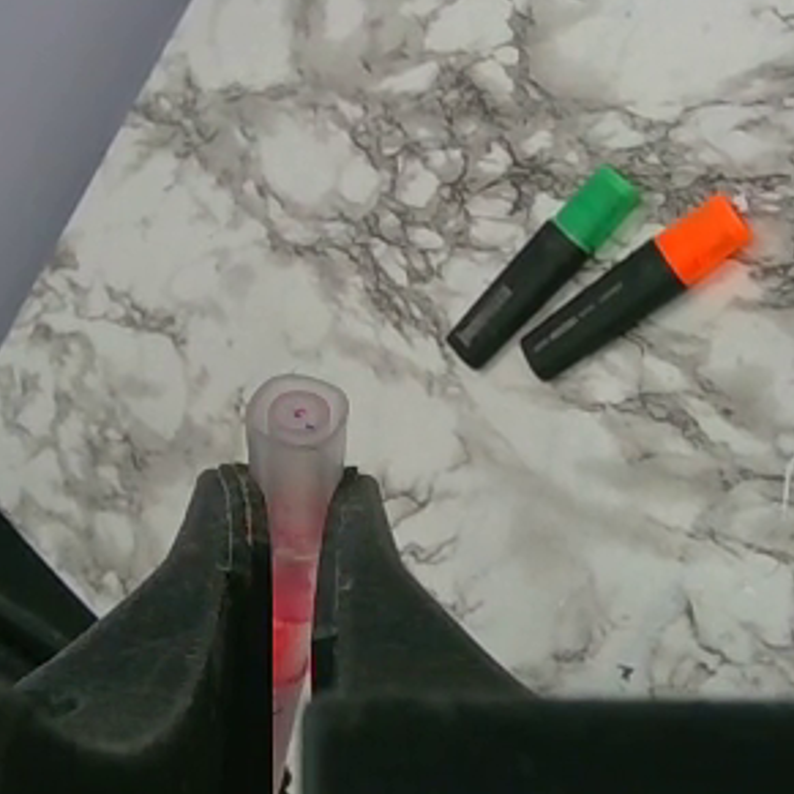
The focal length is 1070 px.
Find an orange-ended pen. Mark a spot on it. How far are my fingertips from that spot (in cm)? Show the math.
Where the fingertips would meet: at (304, 497), depth ≈ 14.9 cm
Orange-ended pen: at (705, 238), depth ≈ 42.9 cm
Forward = object depth − fingertip depth = 42.9 − 14.9 = 28.0 cm
Right of the fingertips ≈ 15.0 cm
Down from the fingertips ≈ -6.7 cm
Distance = √(forward² + right² + down²) = √(28.0² + 15.0² + (-6.7)²) = 32.5 cm
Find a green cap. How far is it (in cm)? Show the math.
Pixel: (607, 197)
Opposite edges: (571, 239), (625, 177)
Size in the image = √((625 − 571)² + (239 − 177)²) = 82 px
Physical size ≈ 3.5 cm
Depth = focal length × physical size / size in the image = 1070 × 3.5 / 82 = 45.7 cm
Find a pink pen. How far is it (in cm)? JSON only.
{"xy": [298, 416], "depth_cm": 13.1}
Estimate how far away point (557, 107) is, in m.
0.520
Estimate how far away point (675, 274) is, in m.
0.433
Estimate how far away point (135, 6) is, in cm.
79.2
